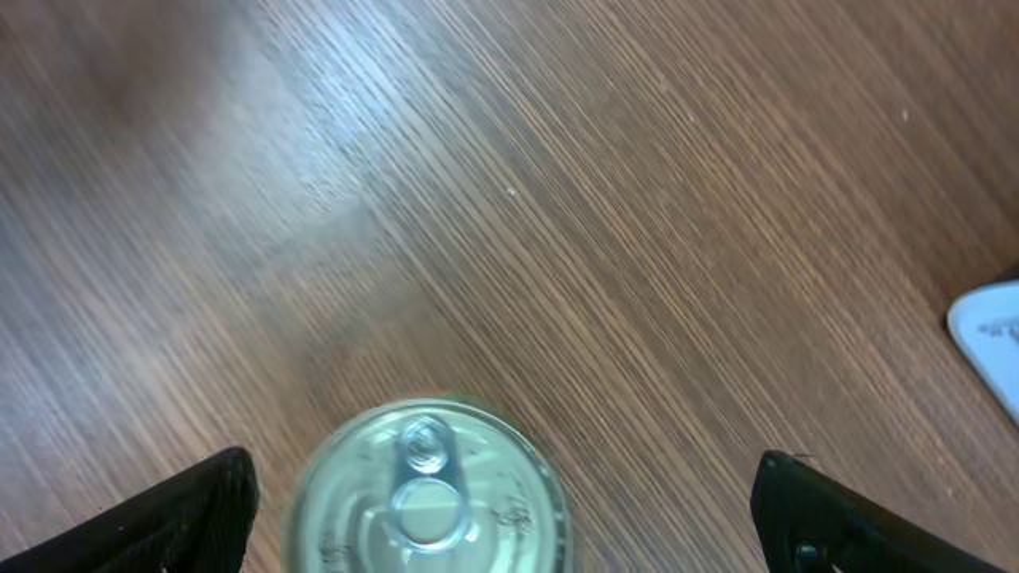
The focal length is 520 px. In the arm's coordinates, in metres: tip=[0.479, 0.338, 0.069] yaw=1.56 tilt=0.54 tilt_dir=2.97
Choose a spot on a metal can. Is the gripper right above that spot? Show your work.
Metal can: at (430, 491)
Spot straight below the gripper: (483, 414)
Error right in the picture ≈ -0.015 m
Error up in the picture ≈ -0.017 m
Picture right, in the arm's axes = (cos(yaw), sin(yaw)) = (cos(1.56), sin(1.56)) = (0.011, 1.000)
Picture up, in the arm's axes = (-sin(yaw), cos(yaw)) = (-1.000, 0.011)
Move = error right × picture right + error up × picture up = -0.015 × (0.011, 1.000) + (-0.017) × (-1.000, 0.011) = (0.017, -0.015) m
New position = tip + move = (0.479, 0.338) + (0.017, -0.015) = (0.496, 0.323) m
Length of the move = √(0.017² + (-0.015)²) = 0.023 m
Lined up (within 0.02 m)? 0.023 ≥ 0.02, so no
